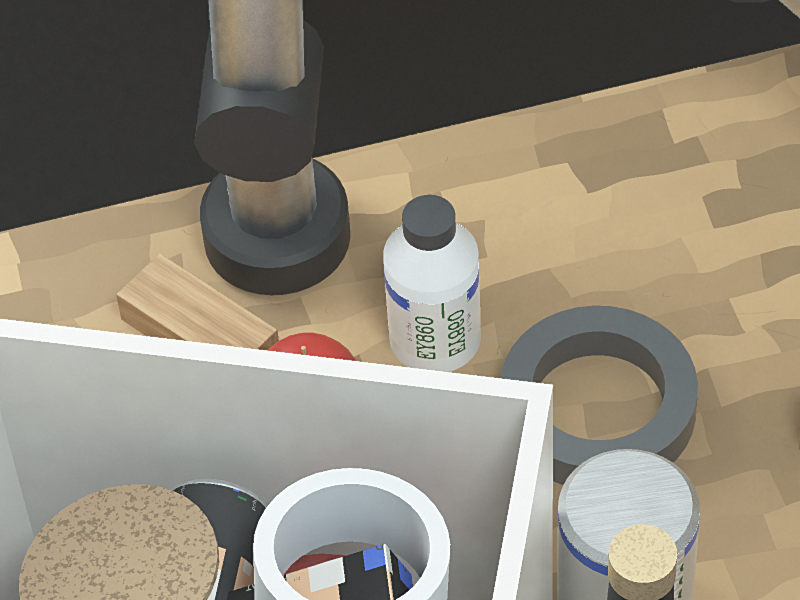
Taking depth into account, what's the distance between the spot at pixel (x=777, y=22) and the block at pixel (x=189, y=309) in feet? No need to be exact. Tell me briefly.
Just about 4 ft.
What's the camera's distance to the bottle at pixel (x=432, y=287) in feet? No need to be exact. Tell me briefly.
Approximately 5 ft.
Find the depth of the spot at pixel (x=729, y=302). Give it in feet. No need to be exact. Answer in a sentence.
Its depth is about 6 ft.
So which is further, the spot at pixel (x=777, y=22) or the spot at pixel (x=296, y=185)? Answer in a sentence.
My answer is the spot at pixel (x=777, y=22).
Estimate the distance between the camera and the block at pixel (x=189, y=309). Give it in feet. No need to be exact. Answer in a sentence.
The camera is 6 ft from the block at pixel (x=189, y=309).
